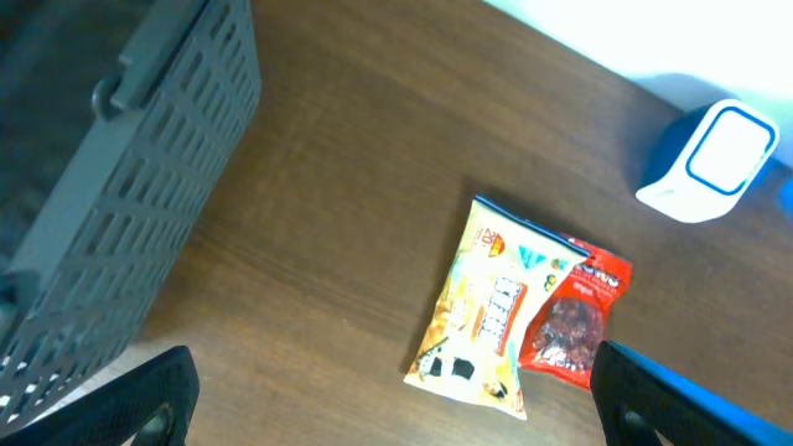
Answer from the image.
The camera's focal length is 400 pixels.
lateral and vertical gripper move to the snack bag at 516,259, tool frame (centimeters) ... 13 to the right; 15 down
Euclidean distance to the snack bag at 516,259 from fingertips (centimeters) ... 36
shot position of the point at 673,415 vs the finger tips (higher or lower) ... lower
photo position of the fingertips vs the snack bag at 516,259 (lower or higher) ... lower
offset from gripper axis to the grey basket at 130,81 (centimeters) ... 14 to the left; 5 up
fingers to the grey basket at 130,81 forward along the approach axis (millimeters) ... 142
